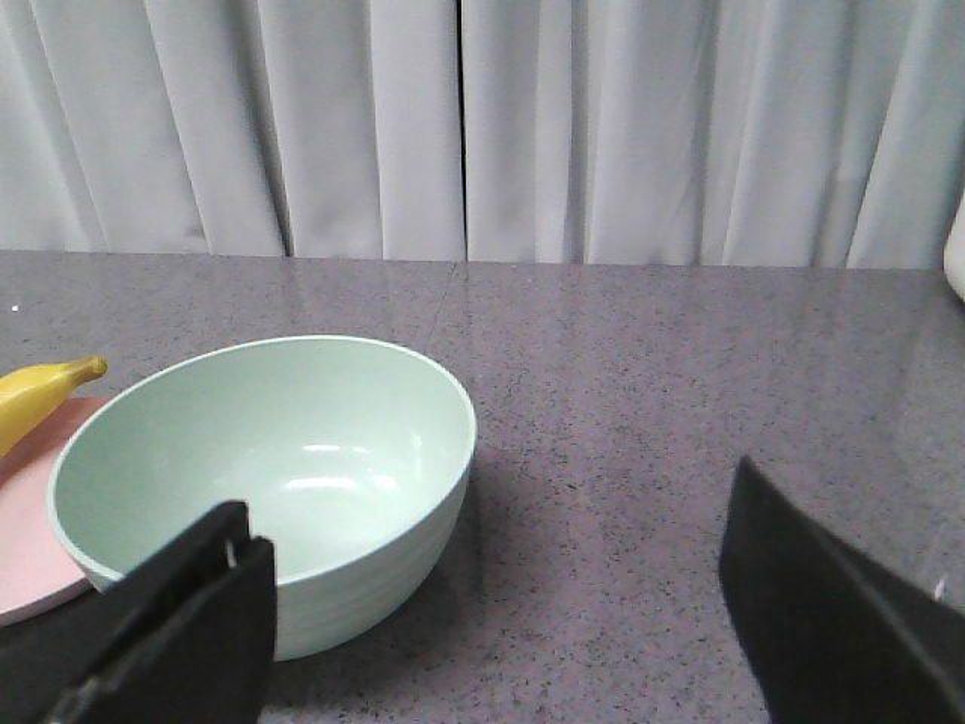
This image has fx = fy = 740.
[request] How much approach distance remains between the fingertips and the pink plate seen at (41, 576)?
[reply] Approx. 240 mm.
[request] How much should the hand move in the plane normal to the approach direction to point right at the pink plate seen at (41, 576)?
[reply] 244 mm to the left, 192 mm down.
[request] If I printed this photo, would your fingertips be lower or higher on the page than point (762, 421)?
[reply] Lower.
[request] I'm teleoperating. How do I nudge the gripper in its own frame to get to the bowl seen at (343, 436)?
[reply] 88 mm to the left, 142 mm down, 309 mm forward.
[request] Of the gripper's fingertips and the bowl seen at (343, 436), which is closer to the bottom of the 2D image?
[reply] The gripper's fingertips.
